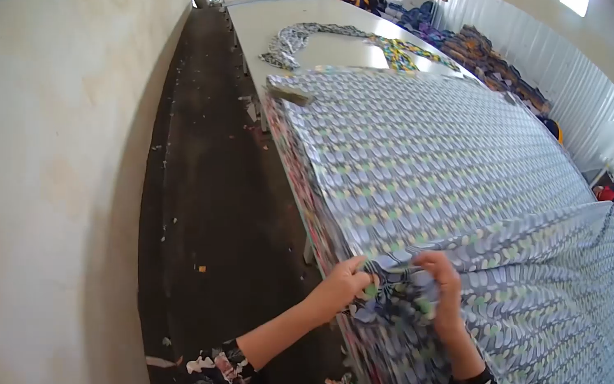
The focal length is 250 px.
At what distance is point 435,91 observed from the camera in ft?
3.474

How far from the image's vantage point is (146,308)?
1.013 m

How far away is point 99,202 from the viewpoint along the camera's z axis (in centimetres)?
81.3

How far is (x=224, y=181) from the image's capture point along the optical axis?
1748 mm

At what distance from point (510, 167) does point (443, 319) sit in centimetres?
87.0

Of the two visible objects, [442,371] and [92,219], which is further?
[92,219]

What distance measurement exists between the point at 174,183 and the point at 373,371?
5.638 feet

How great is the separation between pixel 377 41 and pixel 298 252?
1735mm

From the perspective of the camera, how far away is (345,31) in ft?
5.934

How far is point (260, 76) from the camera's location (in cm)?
116.9

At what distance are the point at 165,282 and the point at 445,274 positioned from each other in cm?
140.4

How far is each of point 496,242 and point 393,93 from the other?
2.505 ft

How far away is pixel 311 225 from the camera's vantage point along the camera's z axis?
0.640 metres

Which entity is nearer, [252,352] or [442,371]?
[252,352]

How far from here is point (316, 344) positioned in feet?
3.236

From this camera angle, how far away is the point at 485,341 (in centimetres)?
32.3

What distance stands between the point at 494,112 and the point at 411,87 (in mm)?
560

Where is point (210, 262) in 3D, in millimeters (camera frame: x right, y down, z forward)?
(-569, 414, 1369)

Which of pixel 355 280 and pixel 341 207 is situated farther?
pixel 341 207

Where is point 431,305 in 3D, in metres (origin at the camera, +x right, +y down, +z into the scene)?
(0.163, 0.144, 0.274)

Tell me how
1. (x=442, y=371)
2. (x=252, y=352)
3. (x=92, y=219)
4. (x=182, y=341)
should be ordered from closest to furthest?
1. (x=252, y=352)
2. (x=442, y=371)
3. (x=92, y=219)
4. (x=182, y=341)

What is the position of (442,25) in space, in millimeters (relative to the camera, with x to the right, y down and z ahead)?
(2874, -3534, 3895)

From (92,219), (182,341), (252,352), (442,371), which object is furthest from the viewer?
(182,341)
